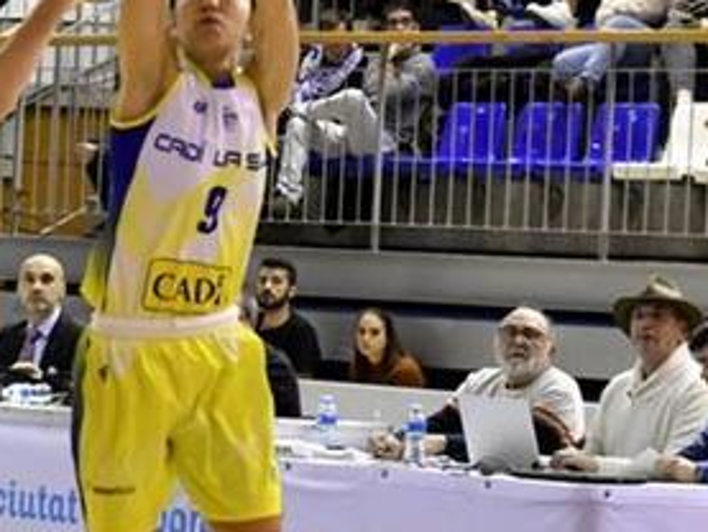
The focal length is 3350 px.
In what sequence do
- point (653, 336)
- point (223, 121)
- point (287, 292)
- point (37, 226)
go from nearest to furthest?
point (223, 121) → point (653, 336) → point (287, 292) → point (37, 226)

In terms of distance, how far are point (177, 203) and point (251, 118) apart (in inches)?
11.0

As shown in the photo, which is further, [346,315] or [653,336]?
[346,315]

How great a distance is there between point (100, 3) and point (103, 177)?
227 centimetres

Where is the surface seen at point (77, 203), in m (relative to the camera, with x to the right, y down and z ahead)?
(-1.48, -0.33, 17.94)

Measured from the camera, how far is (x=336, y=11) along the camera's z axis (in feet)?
59.9

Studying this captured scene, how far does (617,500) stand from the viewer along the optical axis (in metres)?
10.7

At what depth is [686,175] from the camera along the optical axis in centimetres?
1525

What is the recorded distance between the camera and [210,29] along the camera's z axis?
743 cm

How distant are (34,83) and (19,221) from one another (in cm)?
78

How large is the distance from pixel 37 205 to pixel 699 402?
23.9 feet

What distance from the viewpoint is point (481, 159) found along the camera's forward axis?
52.8 ft

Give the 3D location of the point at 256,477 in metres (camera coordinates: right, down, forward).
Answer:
(-0.21, 0.46, 7.40)

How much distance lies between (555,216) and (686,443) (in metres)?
4.60

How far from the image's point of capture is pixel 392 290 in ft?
53.0

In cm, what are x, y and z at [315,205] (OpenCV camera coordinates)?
(-19, -30, 1665)

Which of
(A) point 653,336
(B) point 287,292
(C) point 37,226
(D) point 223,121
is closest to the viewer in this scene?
(D) point 223,121

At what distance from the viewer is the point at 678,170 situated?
15.3 meters

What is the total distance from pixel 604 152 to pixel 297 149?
176 centimetres

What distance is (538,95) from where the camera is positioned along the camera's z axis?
632 inches

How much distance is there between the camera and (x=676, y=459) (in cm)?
1109

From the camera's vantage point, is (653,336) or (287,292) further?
(287,292)
